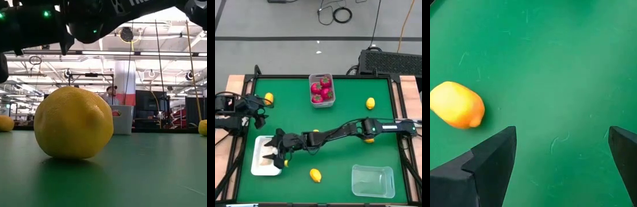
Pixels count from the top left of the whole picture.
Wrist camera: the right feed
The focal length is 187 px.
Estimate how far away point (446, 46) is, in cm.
28.5
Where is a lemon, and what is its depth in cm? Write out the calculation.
Pixel: (456, 105)
Endpoints: (431, 90), (481, 120)
Span in the image = sqrt((481 - 431)^2 + (120 - 90)^2) = 58 px
Real span ≈ 7.1 cm
Distance = focal length * real span / span in the image = 187 * 7.1 / 58 = 22.9 cm
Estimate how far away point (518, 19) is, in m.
0.29
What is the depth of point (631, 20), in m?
0.28
